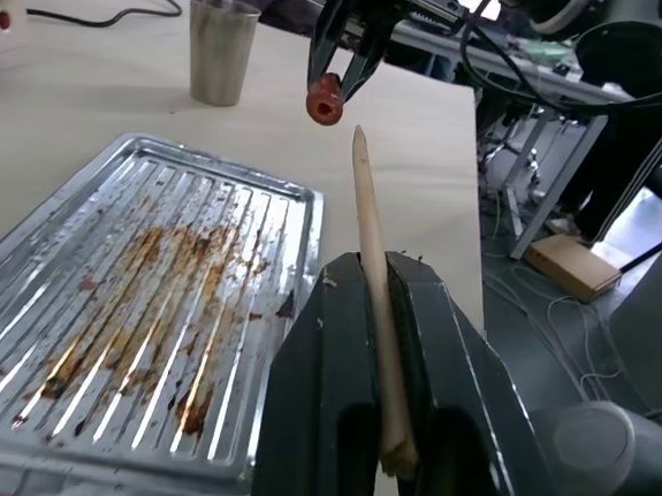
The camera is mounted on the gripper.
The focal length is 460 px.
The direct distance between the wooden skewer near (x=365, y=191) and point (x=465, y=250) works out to 24 centimetres.
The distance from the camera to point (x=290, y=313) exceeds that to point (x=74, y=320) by 4 centimetres.
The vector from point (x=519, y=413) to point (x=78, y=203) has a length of 27 centimetres.
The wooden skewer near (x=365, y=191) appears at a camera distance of 14 centimetres.
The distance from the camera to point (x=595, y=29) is 31 centimetres.
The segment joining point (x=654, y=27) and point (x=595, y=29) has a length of 4 centimetres.
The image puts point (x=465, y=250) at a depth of 35 centimetres.
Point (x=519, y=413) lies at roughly 6 centimetres from the camera.
